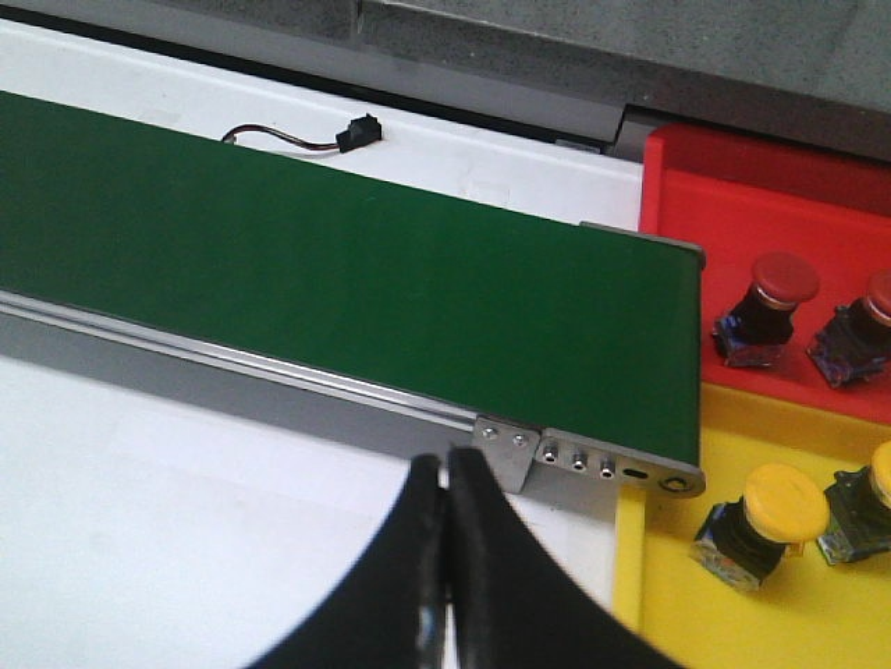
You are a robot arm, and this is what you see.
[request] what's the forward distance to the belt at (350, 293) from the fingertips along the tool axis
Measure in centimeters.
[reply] 26.1 cm
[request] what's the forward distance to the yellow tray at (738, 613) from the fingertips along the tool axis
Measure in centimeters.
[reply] 18.3 cm
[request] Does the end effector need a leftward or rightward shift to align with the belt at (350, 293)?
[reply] Left
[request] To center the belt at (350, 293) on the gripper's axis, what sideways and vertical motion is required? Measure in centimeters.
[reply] Left: 5.5 cm, down: 4.9 cm
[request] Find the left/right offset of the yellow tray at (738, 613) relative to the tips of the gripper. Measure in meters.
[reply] Right: 0.148 m
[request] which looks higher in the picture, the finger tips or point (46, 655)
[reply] The finger tips
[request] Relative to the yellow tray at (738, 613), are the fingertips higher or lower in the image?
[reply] Higher
